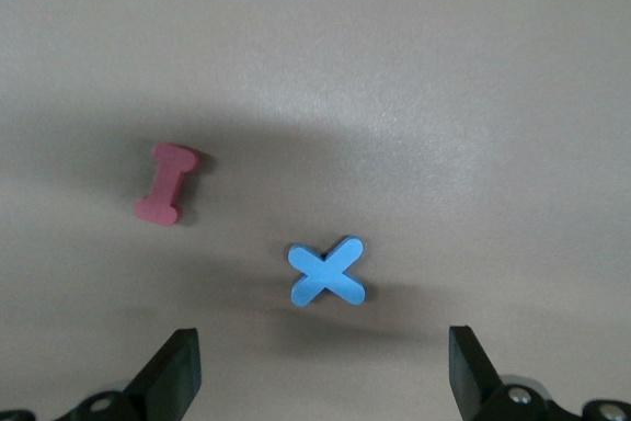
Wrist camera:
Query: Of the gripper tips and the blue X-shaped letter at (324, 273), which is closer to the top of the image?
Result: the blue X-shaped letter at (324, 273)
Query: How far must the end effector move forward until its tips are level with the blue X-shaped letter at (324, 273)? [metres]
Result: 0.014 m
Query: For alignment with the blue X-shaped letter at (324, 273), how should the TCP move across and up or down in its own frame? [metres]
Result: left 0.001 m, up 0.019 m
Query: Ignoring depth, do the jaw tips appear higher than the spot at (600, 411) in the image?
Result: yes
